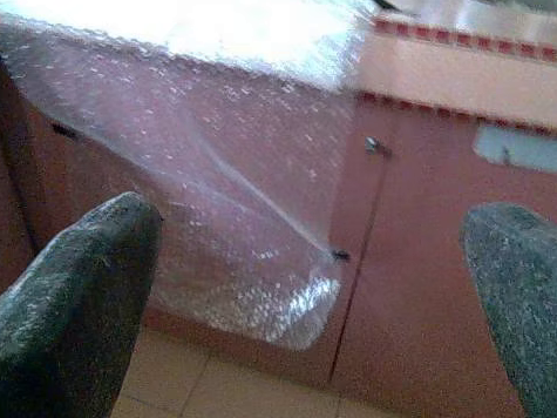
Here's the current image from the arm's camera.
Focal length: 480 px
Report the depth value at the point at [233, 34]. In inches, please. Approximately 18.7in
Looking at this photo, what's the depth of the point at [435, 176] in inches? Approximately 22.7in
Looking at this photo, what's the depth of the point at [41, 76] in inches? Approximately 24.5in
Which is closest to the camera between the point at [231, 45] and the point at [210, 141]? The point at [231, 45]
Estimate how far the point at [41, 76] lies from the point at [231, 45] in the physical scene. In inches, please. Approximately 12.1in
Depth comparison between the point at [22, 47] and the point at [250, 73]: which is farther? The point at [22, 47]
